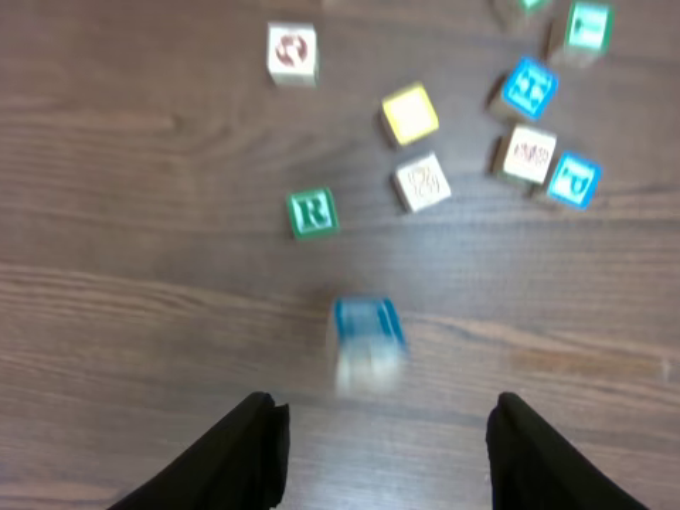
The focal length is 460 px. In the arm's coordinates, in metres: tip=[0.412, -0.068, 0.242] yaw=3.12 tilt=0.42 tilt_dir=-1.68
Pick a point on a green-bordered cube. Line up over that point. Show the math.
Green-bordered cube: at (312, 210)
Going straight down, the gripper lands at: (357, 289)
Gap right in the image ≈ -0.031 m
Gap up in the image ≈ 0.056 m
Image right, in the arm's axes = (cos(yaw), sin(yaw)) = (cos(3.12), sin(3.12)) = (-1.000, 0.022)
Image up, in the arm's axes = (-sin(yaw), cos(yaw)) = (-0.022, -1.000)
Move = gap right × image right + gap up × image up = -0.031 × (-1.000, 0.022) + 0.056 × (-0.022, -1.000) = (0.030, -0.057) m
New position = tip + move = (0.412, -0.068) + (0.030, -0.057) = (0.442, -0.125) m
Distance to move = √(0.030² + (-0.057)²) = 0.064 m
Lined up already (within 0.02 m)? 0.064 ≥ 0.02, so no
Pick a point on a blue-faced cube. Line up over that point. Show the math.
Blue-faced cube: at (577, 174)
Going straight down, the gripper lands at: (357, 289)
Gap right in the image ≈ 0.148 m
Gap up in the image ≈ 0.083 m
Image right, in the arm's axes = (cos(yaw), sin(yaw)) = (cos(3.12), sin(3.12)) = (-1.000, 0.022)
Image up, in the arm's axes = (-sin(yaw), cos(yaw)) = (-0.022, -1.000)
Move = gap right × image right + gap up × image up = 0.148 × (-1.000, 0.022) + 0.083 × (-0.022, -1.000) = (-0.150, -0.080) m
New position = tip + move = (0.412, -0.068) + (-0.150, -0.080) = (0.262, -0.148) m
Distance to move = √((-0.150)² + (-0.080)²) = 0.170 m
Lined up already (within 0.02 m)? 0.170 ≥ 0.02, so no
